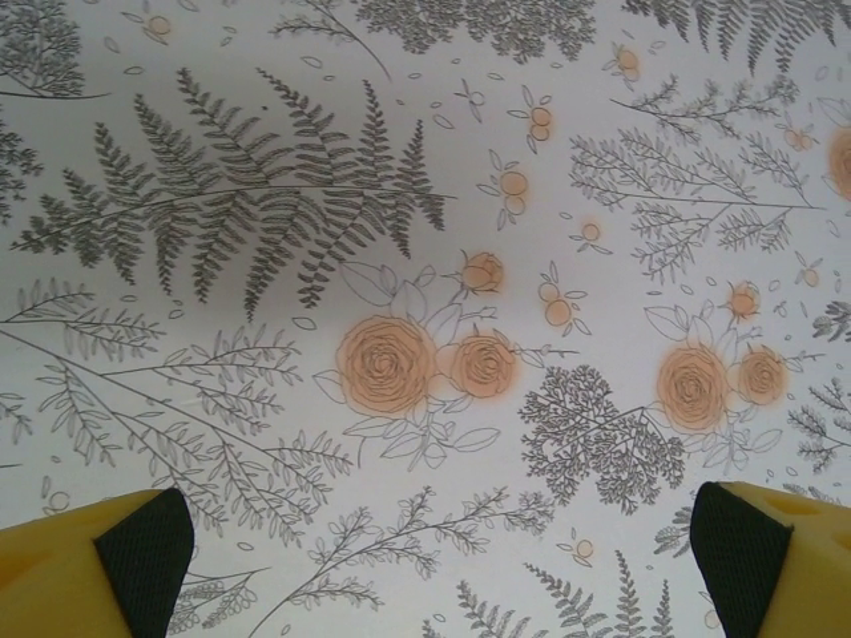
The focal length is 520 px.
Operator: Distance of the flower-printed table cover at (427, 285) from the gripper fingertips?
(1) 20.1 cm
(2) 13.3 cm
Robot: 2
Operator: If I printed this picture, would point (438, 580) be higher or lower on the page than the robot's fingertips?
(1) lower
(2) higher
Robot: 1
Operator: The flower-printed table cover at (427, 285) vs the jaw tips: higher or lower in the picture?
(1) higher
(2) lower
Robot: 1
